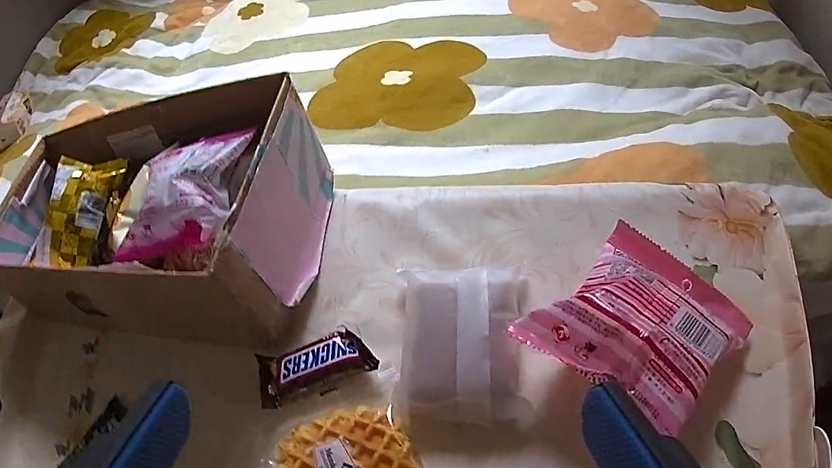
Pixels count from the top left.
Query: Suppose the pink foil packet at pixel [633, 324] got nudged directly toward the translucent white wrapped block at pixel [462, 343]. Would it move to the left or right in the image?
(a) right
(b) left
Result: b
Query: If the translucent white wrapped block at pixel [462, 343] were mistakenly moved to exactly where the pink foil packet at pixel [633, 324] is, would it shift to the left or right?
(a) left
(b) right
Result: b
